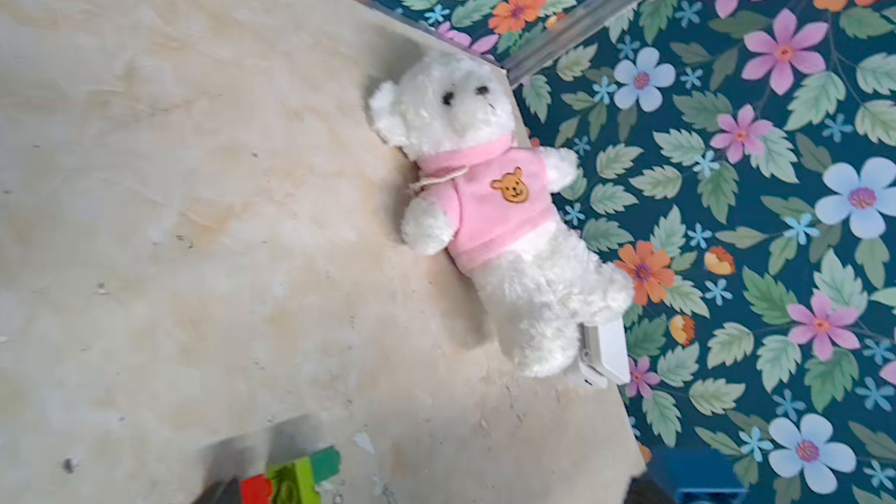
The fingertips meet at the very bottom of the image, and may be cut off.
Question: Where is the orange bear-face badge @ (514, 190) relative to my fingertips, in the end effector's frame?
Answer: Right 6.9 centimetres, down 10.8 centimetres, forward 37.7 centimetres

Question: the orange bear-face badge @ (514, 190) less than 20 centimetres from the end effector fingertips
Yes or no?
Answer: No

